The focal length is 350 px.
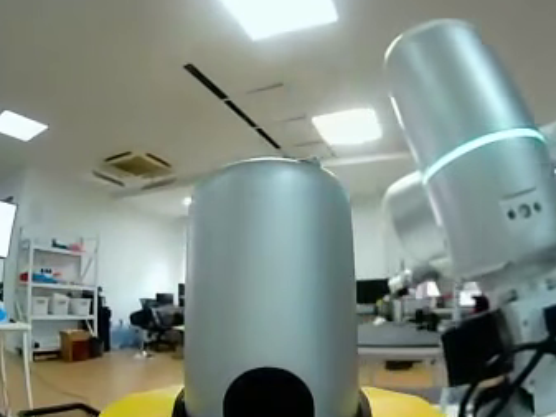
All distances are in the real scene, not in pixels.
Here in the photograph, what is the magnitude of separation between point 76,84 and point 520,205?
3175 mm

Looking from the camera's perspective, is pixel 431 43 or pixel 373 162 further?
pixel 373 162

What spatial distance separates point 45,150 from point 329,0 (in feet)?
12.012

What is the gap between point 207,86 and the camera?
273.5 centimetres

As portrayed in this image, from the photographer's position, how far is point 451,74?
0.204 meters

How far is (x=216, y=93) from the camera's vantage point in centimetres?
285.7

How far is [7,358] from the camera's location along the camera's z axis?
299.8 cm

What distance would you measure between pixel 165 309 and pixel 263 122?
310.0cm

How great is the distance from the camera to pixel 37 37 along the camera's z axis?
6.056ft

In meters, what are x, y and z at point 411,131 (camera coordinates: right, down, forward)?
(0.094, -0.056, 0.231)

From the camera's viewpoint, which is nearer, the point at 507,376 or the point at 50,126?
the point at 507,376

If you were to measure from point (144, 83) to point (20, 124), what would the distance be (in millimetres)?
1627

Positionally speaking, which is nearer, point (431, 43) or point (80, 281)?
point (431, 43)

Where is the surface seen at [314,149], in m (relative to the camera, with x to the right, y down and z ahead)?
(0.419, -0.693, 4.008)

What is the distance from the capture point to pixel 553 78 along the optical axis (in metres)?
2.136

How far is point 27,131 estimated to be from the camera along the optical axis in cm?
305.1

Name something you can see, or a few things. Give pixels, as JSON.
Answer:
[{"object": "probe", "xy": [271, 376]}]

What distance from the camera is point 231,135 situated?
3.670m
